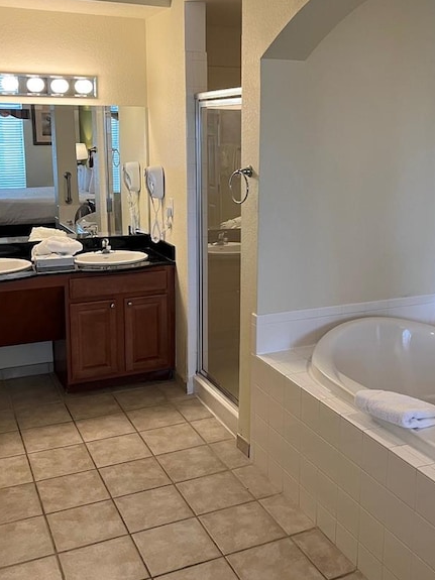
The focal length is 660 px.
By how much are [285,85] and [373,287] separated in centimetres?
115

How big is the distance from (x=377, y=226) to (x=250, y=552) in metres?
1.67

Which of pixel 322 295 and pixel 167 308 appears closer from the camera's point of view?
pixel 322 295

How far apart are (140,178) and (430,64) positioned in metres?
1.96

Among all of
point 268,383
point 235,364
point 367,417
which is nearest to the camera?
point 367,417

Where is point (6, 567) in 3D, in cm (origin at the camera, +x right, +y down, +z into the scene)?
(-78, 103, 255)

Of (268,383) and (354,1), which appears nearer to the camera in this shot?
(354,1)

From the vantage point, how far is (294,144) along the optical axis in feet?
9.70

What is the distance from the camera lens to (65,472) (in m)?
3.20

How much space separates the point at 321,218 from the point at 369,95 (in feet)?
2.13

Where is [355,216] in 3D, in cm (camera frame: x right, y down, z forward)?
(69, -37, 323)

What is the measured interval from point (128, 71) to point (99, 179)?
724 millimetres

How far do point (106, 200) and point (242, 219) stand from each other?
1493 mm

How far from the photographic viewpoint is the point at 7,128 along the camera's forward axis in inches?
157

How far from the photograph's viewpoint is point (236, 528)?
9.02 ft

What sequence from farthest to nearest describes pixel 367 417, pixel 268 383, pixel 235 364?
pixel 235 364, pixel 268 383, pixel 367 417

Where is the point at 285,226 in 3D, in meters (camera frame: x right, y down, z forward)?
(0.31, -0.29, 3.03)

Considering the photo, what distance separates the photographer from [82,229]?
14.1 ft

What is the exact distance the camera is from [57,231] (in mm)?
4206

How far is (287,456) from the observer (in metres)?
2.92

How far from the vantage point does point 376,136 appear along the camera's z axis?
3.21m

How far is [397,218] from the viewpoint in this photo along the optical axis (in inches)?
133
